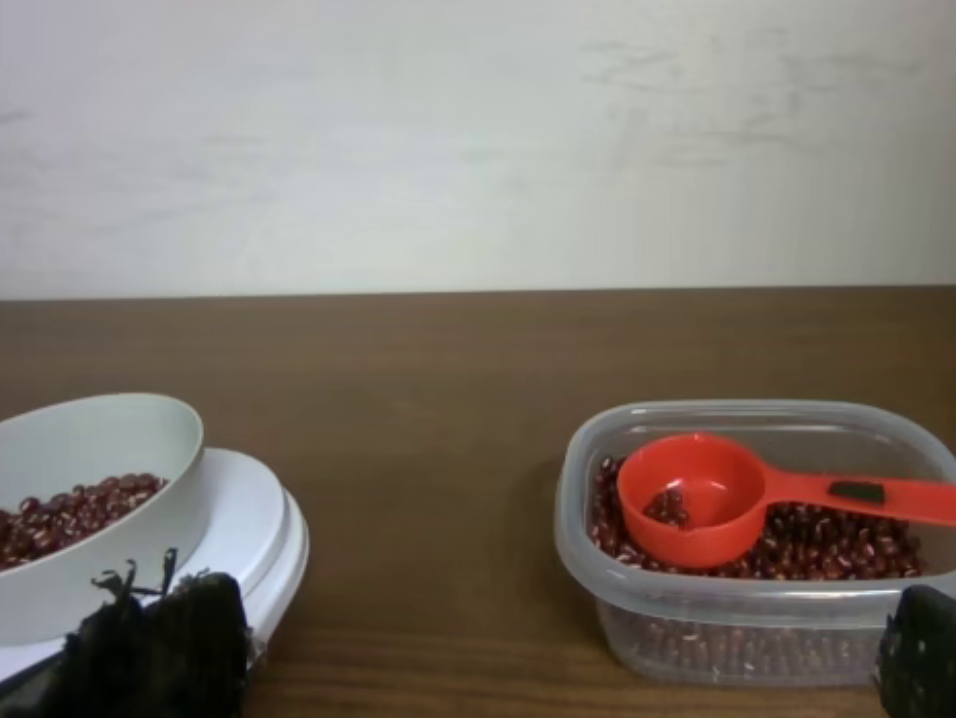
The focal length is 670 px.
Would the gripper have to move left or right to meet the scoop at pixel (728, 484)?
Right
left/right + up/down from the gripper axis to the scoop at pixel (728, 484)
Right 6.5 cm and down 9.2 cm
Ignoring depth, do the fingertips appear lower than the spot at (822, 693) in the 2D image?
No
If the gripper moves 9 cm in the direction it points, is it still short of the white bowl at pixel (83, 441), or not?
Yes
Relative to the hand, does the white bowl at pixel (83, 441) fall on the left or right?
Left
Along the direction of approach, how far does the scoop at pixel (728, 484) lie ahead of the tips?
Approx. 16.7 cm
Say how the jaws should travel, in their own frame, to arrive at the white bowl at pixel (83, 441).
Left 24.1 cm, down 9.5 cm and forward 20.5 cm
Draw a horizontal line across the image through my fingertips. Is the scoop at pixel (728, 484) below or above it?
Above
